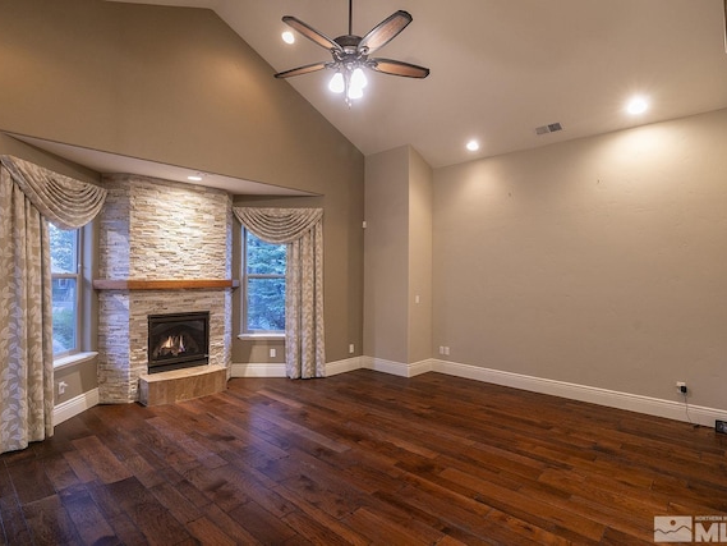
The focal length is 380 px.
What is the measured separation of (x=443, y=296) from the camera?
19.4ft

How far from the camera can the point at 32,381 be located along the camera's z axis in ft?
10.7

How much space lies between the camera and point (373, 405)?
4369mm

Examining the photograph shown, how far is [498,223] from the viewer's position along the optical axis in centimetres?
538

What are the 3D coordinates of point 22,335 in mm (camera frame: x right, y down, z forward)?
(-2934, 539, 3151)

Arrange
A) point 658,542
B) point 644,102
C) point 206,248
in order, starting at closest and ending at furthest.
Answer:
point 658,542 → point 644,102 → point 206,248

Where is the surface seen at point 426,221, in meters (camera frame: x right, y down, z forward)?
(0.97, -0.80, 5.97)

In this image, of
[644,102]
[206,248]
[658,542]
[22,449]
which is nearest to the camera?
[658,542]

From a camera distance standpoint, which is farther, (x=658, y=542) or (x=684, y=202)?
(x=684, y=202)

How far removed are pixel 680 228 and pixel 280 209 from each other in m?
4.82

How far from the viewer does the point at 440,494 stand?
103 inches

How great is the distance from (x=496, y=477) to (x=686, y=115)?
4148mm

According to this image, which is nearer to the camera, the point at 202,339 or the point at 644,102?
the point at 644,102

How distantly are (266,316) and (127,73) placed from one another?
3.44 meters

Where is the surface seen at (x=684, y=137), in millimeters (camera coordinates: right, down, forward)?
(3360, -1421, 4086)

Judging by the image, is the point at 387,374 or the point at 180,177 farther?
the point at 387,374

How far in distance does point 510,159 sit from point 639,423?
3479 millimetres

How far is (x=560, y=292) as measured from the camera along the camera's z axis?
15.9ft

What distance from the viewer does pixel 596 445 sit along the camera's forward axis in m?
3.45

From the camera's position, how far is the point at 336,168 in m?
5.82

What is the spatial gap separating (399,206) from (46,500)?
16.1 feet

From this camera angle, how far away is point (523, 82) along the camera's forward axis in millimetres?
4222

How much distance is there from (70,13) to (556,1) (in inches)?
172
